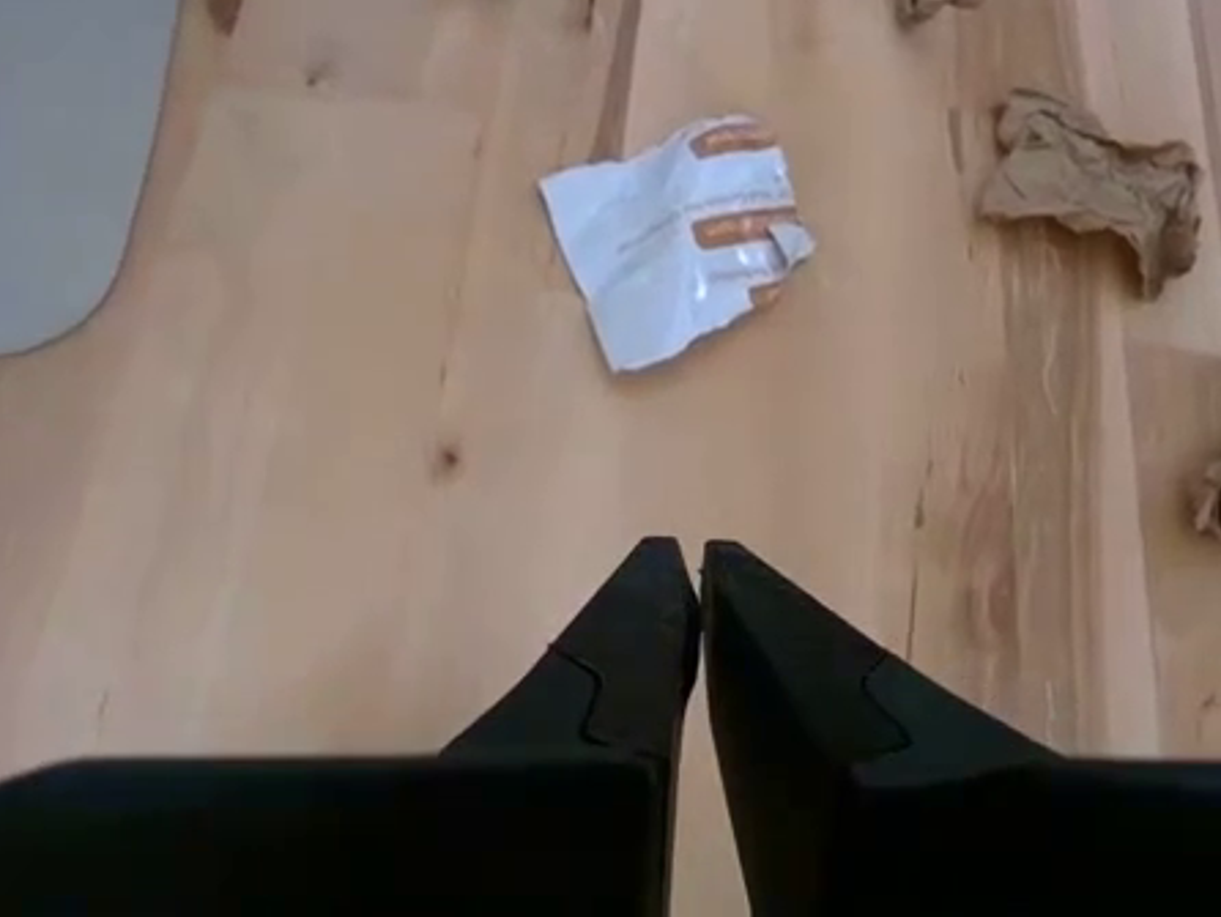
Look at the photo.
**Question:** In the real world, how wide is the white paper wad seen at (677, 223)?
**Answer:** Around 7.6 centimeters across.

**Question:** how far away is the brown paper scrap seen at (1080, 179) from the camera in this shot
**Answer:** Looks like 30.8 centimeters.

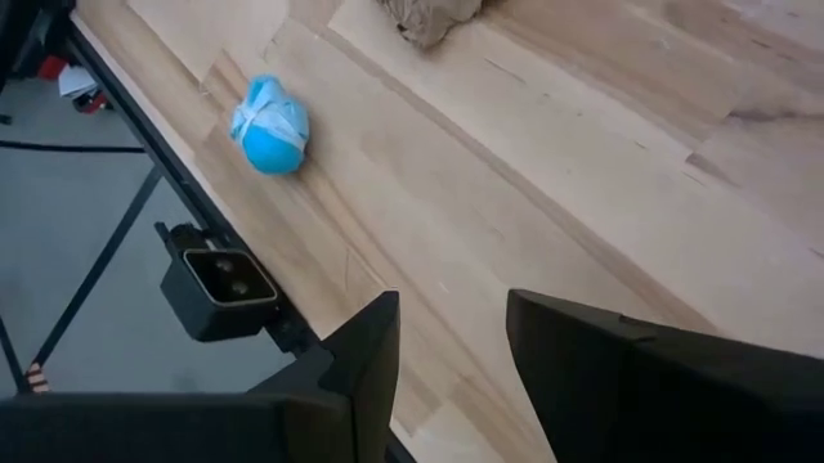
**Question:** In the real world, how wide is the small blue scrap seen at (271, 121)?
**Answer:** Around 4.7 centimeters across.

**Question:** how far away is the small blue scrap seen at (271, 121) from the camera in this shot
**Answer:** Looks like 23.2 centimeters.

